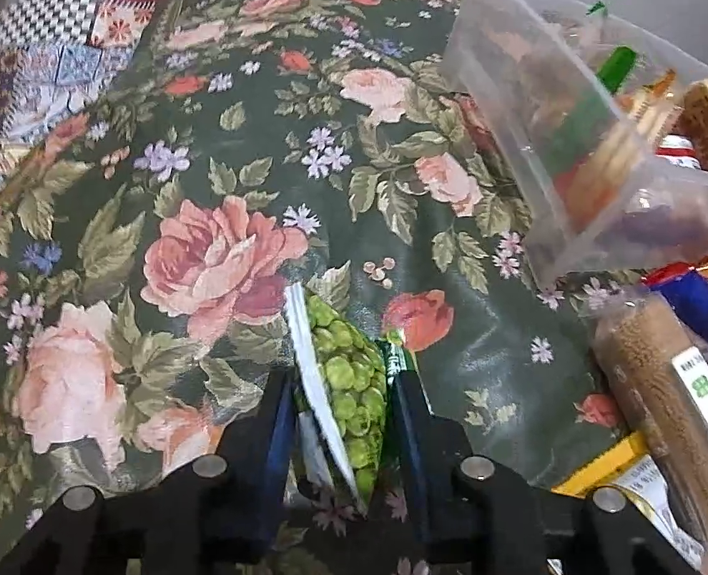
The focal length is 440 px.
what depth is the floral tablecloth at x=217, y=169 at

180 mm

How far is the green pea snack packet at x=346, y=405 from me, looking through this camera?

105 mm

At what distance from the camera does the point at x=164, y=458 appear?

128 mm

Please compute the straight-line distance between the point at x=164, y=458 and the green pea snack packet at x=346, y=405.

70 mm

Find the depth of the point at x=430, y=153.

206 mm

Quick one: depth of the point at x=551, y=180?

167 mm

